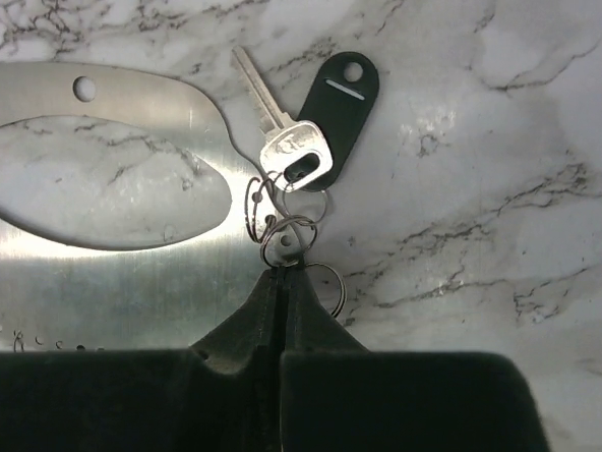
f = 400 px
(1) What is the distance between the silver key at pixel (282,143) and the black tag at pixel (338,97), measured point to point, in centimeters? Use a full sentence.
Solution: The actual distance between the silver key at pixel (282,143) and the black tag at pixel (338,97) is close to 2.5 cm.
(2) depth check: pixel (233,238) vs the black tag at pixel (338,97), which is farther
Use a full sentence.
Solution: Between the black tag at pixel (338,97) and pixel (233,238), the one that lies farther from the camera is pixel (233,238).
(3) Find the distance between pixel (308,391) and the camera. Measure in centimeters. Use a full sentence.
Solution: The distance between the lens and pixel (308,391) is 3.1 cm.
